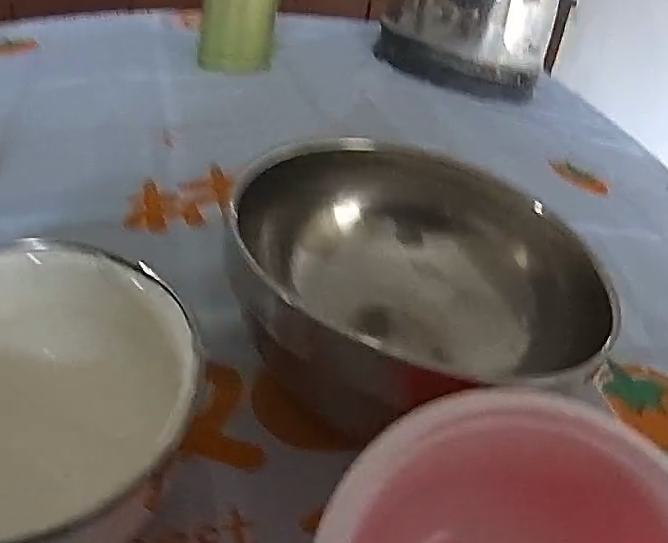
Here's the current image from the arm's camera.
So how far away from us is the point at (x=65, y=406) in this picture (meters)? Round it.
0.17 m.
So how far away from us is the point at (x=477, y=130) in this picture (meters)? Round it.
0.46 m.
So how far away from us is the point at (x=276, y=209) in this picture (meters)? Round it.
0.20 m.
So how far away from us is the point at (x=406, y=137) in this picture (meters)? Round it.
0.42 m.
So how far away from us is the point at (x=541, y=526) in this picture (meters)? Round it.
0.15 m.
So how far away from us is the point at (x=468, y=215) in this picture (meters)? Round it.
0.23 m.
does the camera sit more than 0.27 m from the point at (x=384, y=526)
No.
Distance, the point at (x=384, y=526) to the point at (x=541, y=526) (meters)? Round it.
0.05 m.
